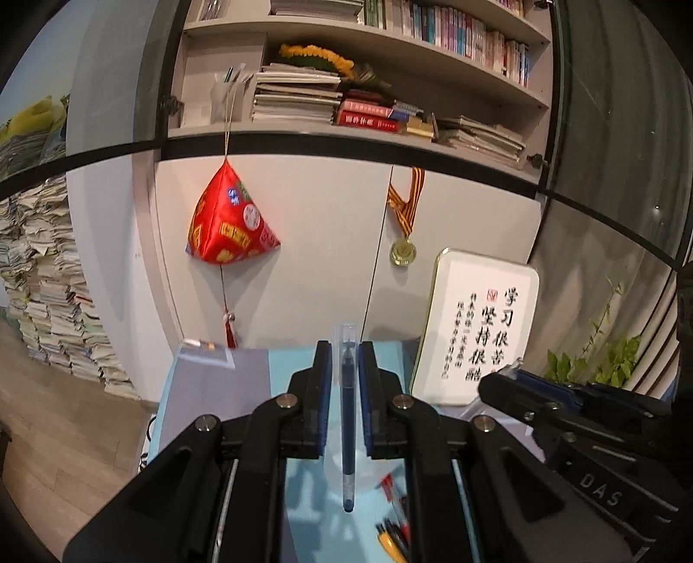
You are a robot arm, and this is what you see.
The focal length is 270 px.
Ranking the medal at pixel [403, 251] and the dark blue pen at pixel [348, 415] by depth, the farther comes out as the medal.
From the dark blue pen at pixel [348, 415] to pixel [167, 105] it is 62.6 cm.
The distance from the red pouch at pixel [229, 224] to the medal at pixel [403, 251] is 39.4 cm.
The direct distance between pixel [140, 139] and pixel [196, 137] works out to 12.7 cm.
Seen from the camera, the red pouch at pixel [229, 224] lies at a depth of 40.4 cm.
